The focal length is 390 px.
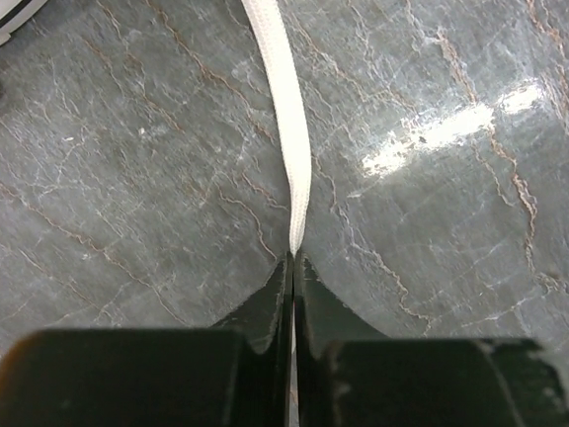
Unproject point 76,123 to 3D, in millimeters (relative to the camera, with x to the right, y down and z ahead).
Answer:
(-76, -33, 143)

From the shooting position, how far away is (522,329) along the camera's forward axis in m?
0.155

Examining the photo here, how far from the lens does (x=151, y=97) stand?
138 millimetres

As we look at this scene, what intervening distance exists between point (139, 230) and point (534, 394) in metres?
0.146

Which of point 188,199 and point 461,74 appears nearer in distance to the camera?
point 461,74

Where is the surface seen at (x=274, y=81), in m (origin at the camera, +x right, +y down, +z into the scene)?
(-0.003, -0.045, 0.133)

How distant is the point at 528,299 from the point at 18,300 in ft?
0.695

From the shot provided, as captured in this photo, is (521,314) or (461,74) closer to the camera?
(461,74)

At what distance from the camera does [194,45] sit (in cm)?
13.2

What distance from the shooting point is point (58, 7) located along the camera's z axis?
131 millimetres

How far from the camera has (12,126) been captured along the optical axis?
0.475ft

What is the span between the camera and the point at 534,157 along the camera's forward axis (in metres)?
0.134

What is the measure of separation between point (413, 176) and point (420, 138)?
0.045 feet

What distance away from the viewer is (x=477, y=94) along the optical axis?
0.130 m

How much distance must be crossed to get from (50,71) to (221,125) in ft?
0.205

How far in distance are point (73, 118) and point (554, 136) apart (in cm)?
17.2

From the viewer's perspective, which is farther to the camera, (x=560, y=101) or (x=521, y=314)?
(x=521, y=314)

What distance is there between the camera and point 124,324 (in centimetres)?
16.7

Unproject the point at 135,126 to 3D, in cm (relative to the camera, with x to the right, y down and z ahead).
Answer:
(-5.4, -3.2, 14.1)

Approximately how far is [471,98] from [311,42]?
0.190 ft

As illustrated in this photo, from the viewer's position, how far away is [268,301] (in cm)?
9.7
